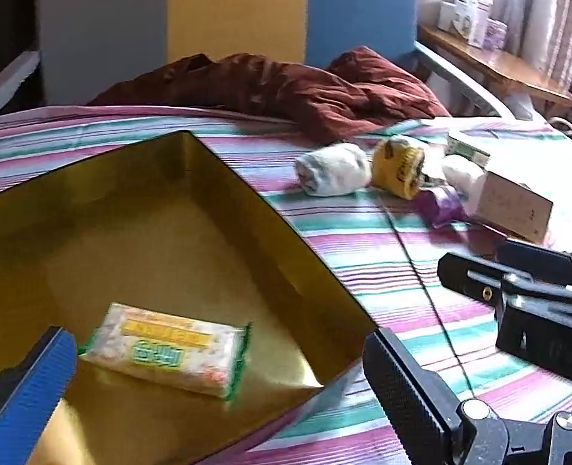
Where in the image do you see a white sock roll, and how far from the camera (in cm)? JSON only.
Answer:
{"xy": [331, 167], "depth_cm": 35.5}

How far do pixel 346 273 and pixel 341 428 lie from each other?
0.435 feet

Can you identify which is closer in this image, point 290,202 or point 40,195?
point 40,195

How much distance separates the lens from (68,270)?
0.27 meters

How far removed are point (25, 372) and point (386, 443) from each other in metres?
0.22

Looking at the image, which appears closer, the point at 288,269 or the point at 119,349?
the point at 119,349

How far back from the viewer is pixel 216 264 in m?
0.30

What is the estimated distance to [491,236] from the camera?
15.16 inches

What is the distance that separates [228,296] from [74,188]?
18.4cm

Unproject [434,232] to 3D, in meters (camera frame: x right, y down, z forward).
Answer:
(0.160, 0.001, 0.373)

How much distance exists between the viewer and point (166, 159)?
35.5 centimetres

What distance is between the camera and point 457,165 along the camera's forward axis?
0.43 metres

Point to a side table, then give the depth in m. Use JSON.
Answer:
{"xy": [497, 68], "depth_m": 0.957}

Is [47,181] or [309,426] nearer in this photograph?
[309,426]

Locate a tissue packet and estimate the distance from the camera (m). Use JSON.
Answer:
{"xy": [165, 351], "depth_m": 0.209}

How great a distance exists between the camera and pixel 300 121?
1.506 feet

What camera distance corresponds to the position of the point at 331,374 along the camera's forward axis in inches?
9.67

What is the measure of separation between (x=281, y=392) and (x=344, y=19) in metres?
1.00

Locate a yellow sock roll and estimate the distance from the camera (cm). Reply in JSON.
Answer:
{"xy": [398, 164], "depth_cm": 38.6}

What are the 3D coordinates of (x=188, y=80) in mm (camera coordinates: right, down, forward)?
(-147, -242, 534)

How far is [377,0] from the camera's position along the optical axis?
2.977ft
